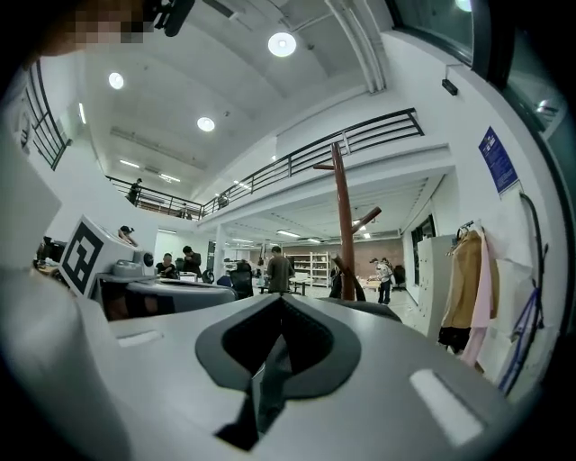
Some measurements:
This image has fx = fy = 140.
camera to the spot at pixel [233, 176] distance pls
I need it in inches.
242.4 inches
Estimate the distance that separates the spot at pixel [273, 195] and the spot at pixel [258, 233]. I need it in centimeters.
320.2 centimeters
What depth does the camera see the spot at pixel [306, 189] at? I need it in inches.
92.1 inches
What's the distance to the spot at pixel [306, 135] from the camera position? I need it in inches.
118.0 inches
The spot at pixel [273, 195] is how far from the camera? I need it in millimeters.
2848 millimeters
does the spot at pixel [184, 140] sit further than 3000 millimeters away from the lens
Yes
